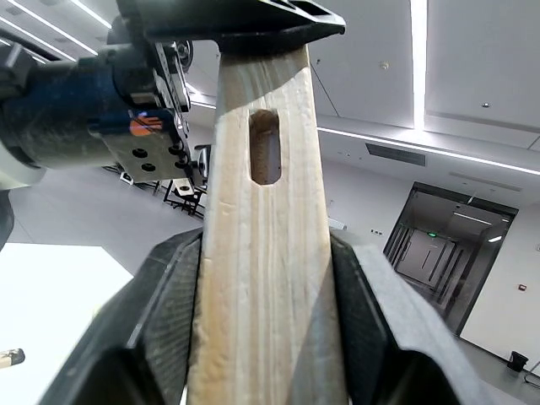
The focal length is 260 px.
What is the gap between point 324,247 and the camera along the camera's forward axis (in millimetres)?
80

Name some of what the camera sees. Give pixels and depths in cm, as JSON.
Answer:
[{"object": "wooden leg", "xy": [254, 219], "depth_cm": 8.5}]

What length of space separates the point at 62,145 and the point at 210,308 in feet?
0.385

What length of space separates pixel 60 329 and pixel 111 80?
52.4 cm

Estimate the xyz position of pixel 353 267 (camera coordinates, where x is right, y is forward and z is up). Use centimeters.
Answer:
(2.2, 6.5, -1.3)

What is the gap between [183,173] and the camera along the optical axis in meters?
0.142

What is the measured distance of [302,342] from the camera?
0.069 meters

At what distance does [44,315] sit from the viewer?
1.538 ft

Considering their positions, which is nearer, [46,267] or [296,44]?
[296,44]

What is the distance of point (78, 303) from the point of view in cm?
53.8

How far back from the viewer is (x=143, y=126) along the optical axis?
11.4cm

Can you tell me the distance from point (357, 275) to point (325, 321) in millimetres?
18

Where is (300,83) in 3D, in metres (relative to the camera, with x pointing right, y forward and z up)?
(0.013, 0.105, 0.055)

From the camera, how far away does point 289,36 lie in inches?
4.23

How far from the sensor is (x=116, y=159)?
0.132 metres

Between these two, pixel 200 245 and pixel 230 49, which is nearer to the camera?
pixel 200 245

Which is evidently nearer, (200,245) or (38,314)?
(200,245)

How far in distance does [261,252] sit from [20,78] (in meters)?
0.137
